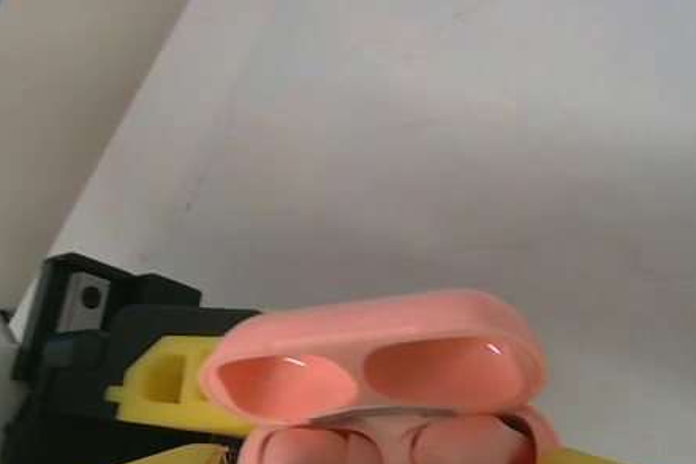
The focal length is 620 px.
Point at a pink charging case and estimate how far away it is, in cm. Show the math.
Pixel: (388, 403)
Edges: (247, 438), (526, 403)
Span in the image = sqrt((526 - 247)**2 + (438 - 403)**2) = 281 px
Actual span ~ 5.1 cm
Depth = focal length * actual span / span in the image = 620 * 5.1 / 281 = 11.3 cm
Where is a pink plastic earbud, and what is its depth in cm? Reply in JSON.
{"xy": [473, 463], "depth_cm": 9.7}
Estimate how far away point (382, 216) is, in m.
0.344
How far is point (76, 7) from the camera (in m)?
0.619
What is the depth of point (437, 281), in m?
0.304
